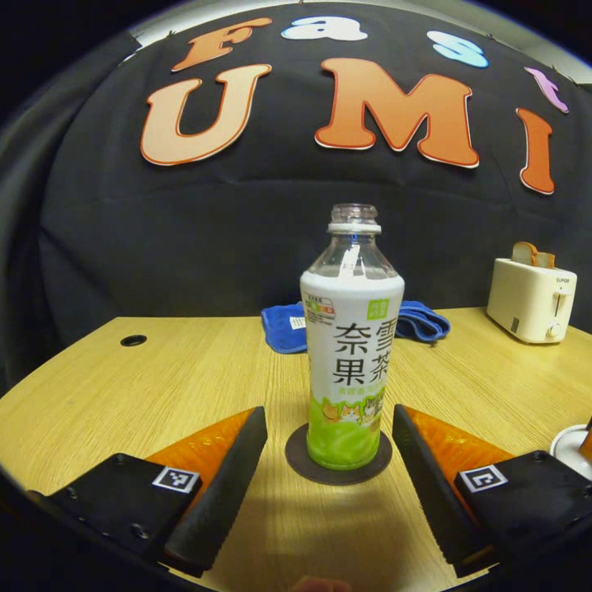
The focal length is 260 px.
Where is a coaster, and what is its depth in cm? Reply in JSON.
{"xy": [329, 476], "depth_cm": 15.8}
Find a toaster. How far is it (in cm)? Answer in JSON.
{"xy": [530, 293], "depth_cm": 37.1}
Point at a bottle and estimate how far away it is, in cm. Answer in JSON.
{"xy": [350, 283], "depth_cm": 12.0}
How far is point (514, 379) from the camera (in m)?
0.279
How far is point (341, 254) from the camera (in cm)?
12.8
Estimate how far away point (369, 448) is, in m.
0.160
